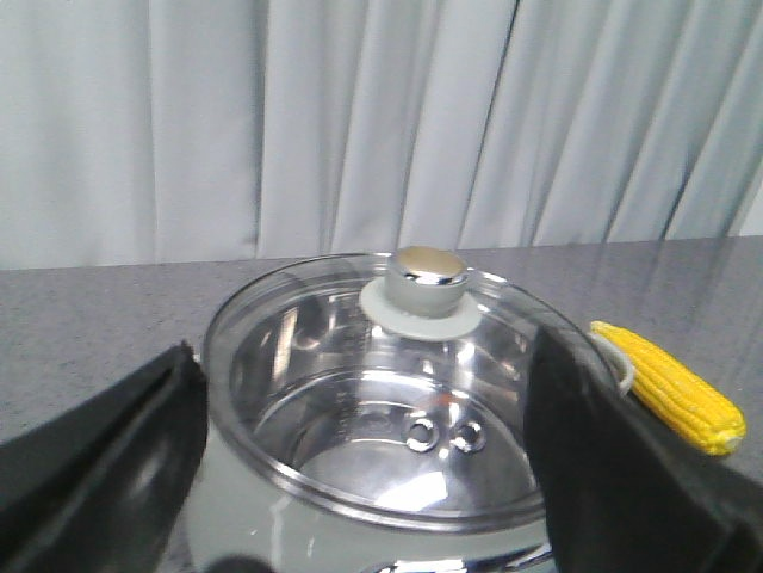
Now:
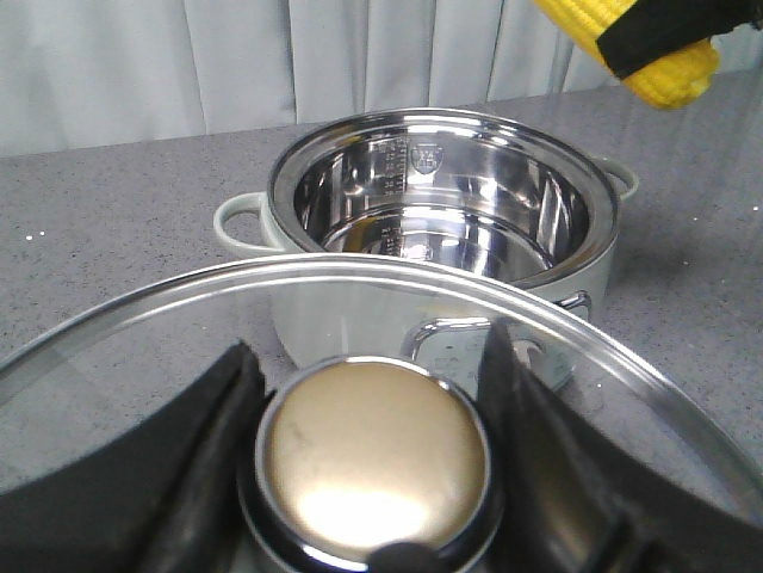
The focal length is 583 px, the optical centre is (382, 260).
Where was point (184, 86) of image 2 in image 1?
[136, 213]
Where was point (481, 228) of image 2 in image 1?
[453, 403]
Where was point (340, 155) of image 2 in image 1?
[294, 309]
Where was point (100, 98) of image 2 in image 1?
[39, 219]
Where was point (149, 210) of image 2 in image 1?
[68, 350]
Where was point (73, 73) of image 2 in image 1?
[12, 191]
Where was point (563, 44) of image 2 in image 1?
[535, 200]
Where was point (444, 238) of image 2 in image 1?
[408, 411]
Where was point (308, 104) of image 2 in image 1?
[271, 239]
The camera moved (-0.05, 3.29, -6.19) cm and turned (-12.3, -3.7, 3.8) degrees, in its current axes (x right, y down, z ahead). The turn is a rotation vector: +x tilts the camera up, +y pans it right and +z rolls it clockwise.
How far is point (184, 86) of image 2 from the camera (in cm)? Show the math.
Same point in image 1: (136, 213)
Lens distortion: small
Without the rotation = (136, 213) rotated by (12.3, 3.7, -3.8) degrees = (164, 101)
Disparity in x = 164 - 184 = -20 px
Pixels from centre = 164 - 382 = -218 px
Depth = (focal length * move right - pixels from centre * move ahead) / disparity = (583 * (-0.05) - (-218) * (-6.19)) / (-20) = (-29.15 - 1349.42) / (-20) = -1378.57 / (-20) = 68.9 cm
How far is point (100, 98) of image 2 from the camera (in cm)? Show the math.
Same point in image 1: (39, 219)
Lens distortion: small
Without the rotation = (39, 219) rotated by (12.3, 3.7, -3.8) degrees = (71, 115)
Disparity in x = 71 - 100 = -29 px
Pixels from centre = 71 - 382 = -311 px
Depth = (focal length * move right - pixels from centre * move ahead) / disparity = (583 * (-0.05) - (-311) * (-6.19)) / (-29) = (-29.15 - 1925.09) / (-29) = -1954.24 / (-29) = 67.4 cm
